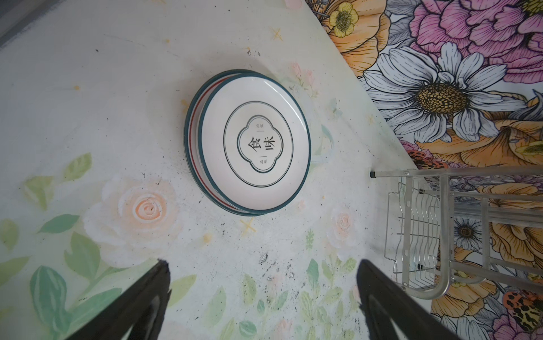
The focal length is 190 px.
<question>Tell me the distance from the camera to the point at (178, 70). Reply in plain English.</question>
<answer>It's roughly 10.1 inches from the lens.</answer>
<question>The point at (64, 293) is how far from the point at (364, 244)? Reply in plain English.</question>
<answer>Somewhere around 20.6 inches.</answer>
<question>Camera distance of the point at (118, 271)? Reply in plain English.</question>
<answer>About 8.3 inches.</answer>
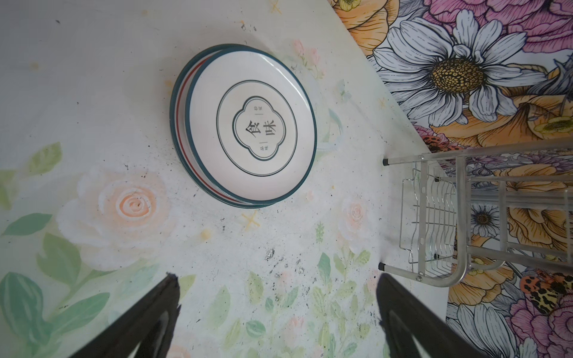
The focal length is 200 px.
<question>Tell me the distance from the camera to the point at (341, 225). Reply in plain English.</question>
<answer>It's roughly 15.5 inches from the lens.</answer>
<question>The point at (239, 115) is how far from the point at (347, 242)? Reply in plain English.</question>
<answer>Somewhere around 12.3 inches.</answer>
<question>Camera distance of the point at (239, 115)? Reply in plain English.</question>
<answer>About 9.8 inches.</answer>
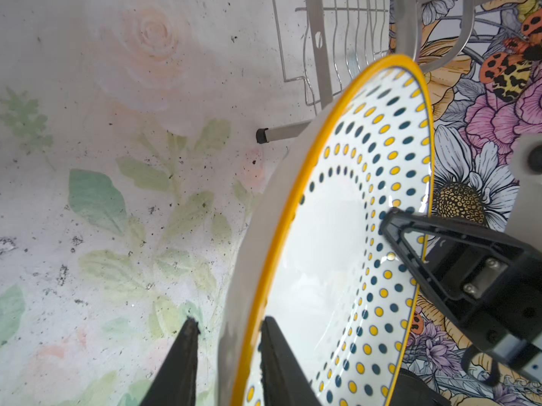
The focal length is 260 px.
<question>Tell me the distance from the camera to the point at (152, 108). Reply in plain English.</question>
<answer>It's roughly 7.4 inches from the lens.</answer>
<question>The point at (113, 381) is how far from the point at (416, 100)? Reply in plain English.</question>
<answer>Somewhere around 10.5 inches.</answer>
<question>Camera distance of the point at (113, 381)? Reply in plain English.</question>
<answer>About 7.2 inches.</answer>
